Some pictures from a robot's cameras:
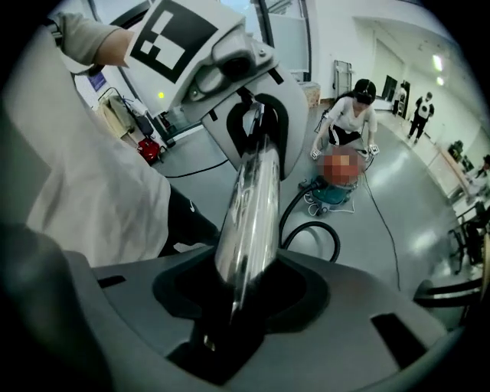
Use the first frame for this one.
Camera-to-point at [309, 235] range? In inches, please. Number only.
31.0
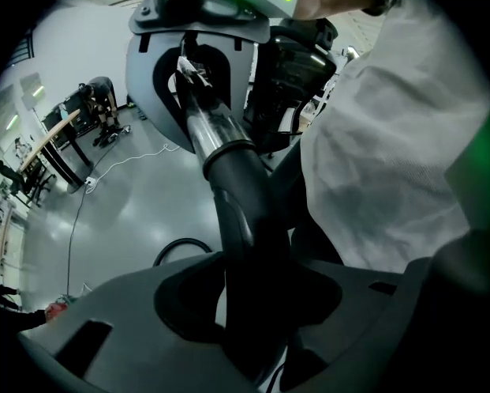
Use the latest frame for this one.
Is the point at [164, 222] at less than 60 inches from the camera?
yes
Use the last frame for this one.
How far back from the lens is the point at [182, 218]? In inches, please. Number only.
34.1
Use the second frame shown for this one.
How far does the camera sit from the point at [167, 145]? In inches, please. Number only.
50.5
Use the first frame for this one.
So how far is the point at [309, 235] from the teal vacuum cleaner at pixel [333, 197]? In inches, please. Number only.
13.2
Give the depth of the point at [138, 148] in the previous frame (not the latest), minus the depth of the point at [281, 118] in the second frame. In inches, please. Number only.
38.7
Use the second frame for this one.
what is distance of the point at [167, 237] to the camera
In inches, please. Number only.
30.4
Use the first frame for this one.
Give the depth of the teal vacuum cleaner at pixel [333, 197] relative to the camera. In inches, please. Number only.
28.2
